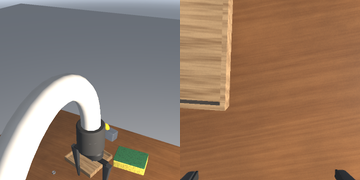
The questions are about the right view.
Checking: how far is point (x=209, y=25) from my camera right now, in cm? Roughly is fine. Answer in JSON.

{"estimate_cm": 15}

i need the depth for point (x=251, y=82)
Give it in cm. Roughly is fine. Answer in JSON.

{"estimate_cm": 16}

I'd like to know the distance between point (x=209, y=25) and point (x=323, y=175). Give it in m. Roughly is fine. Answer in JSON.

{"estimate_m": 0.13}

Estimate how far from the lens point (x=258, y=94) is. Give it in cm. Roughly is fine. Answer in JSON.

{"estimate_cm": 16}

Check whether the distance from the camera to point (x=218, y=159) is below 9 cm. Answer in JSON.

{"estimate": false}

